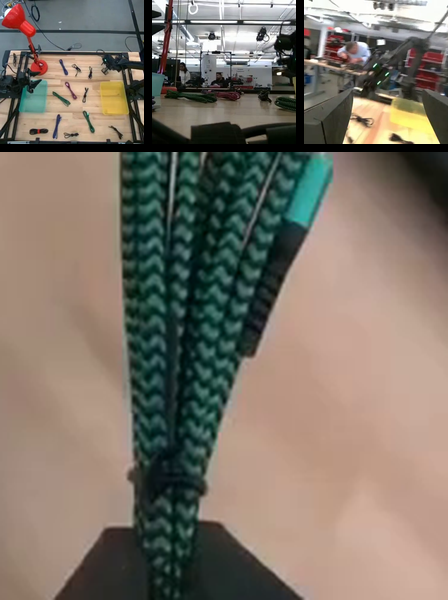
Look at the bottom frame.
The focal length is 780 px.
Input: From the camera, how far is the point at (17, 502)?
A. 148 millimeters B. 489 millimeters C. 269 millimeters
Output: A.
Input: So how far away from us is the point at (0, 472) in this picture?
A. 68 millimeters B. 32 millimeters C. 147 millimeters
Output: C.
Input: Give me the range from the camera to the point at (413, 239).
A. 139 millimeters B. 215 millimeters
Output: B.
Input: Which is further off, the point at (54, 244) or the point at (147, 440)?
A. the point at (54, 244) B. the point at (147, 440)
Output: A.
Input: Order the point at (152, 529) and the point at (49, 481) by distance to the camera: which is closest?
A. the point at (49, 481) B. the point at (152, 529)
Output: B.
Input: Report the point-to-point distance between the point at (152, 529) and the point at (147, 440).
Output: 11 millimeters
